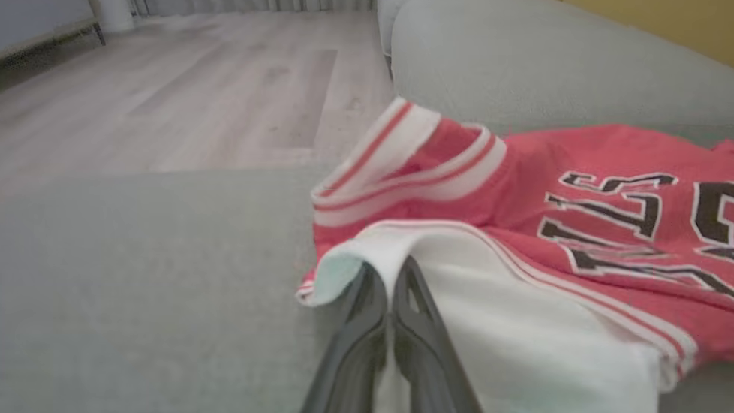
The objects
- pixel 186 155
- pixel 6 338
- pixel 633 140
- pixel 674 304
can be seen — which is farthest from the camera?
pixel 186 155

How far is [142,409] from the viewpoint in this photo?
0.445 feet

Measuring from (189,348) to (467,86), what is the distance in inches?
19.65

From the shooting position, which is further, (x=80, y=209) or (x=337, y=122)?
(x=337, y=122)

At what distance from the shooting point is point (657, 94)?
1.559 feet

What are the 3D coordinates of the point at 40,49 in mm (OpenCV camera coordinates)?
(-1996, -960, 2345)

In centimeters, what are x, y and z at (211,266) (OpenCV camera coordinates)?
(-8.4, 3.3, 20.1)

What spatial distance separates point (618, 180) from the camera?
23.0cm

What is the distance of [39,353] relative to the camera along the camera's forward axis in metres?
0.163

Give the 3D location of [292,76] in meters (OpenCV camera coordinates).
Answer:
(-0.335, -0.584, 1.735)

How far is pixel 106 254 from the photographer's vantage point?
22.0 centimetres

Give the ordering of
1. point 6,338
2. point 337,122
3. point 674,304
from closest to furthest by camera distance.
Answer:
point 674,304, point 6,338, point 337,122

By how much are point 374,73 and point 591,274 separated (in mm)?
1705

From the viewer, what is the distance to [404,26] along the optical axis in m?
1.052

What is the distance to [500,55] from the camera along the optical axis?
59.7 cm

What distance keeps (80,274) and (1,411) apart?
0.266 ft

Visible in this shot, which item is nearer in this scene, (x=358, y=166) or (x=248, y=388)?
(x=248, y=388)

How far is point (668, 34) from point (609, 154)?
2.766ft

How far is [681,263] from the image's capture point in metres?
0.148

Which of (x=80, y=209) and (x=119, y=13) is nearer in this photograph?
(x=80, y=209)

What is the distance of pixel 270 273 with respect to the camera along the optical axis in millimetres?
193

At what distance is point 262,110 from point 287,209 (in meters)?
1.260

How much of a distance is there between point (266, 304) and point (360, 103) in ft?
4.374
